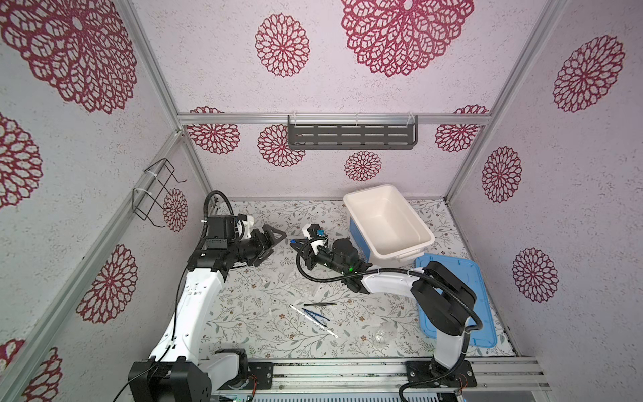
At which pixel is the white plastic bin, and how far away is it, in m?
(388, 231), 1.117 m
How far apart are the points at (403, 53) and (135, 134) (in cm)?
87.5
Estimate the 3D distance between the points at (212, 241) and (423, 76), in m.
0.859
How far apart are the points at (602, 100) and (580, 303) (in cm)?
51.0
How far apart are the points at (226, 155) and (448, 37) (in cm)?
90.6
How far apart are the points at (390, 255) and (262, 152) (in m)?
0.686
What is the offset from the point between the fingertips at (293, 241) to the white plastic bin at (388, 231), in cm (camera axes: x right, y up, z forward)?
39.5, 2.1, 29.5
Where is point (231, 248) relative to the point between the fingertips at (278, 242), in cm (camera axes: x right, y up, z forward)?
-9.5, -0.2, -14.7
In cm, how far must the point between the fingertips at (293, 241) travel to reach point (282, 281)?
22.1
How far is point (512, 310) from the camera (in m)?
0.885
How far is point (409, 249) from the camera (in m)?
0.850
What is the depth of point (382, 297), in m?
0.920
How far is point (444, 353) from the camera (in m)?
0.616
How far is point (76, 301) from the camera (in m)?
0.541
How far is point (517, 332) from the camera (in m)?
0.864
